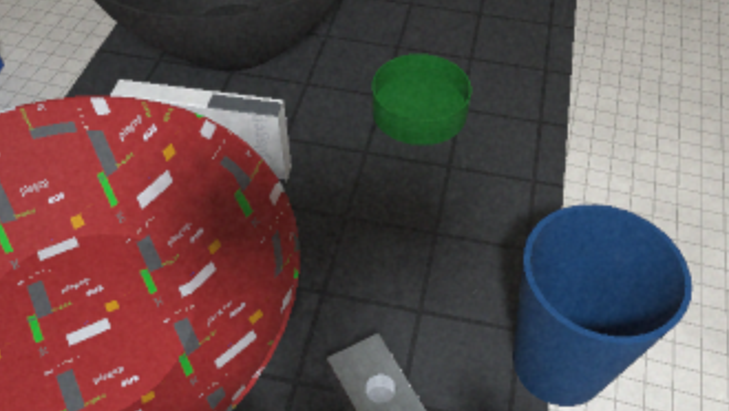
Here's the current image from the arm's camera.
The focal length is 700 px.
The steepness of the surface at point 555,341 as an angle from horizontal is 83°.
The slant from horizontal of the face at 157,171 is 39°.
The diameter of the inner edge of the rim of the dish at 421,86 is 7 cm.
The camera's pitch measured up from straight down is 39°.
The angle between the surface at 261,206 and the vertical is 43°.
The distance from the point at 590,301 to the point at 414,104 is 20 cm.
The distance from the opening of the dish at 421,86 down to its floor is 2 cm.
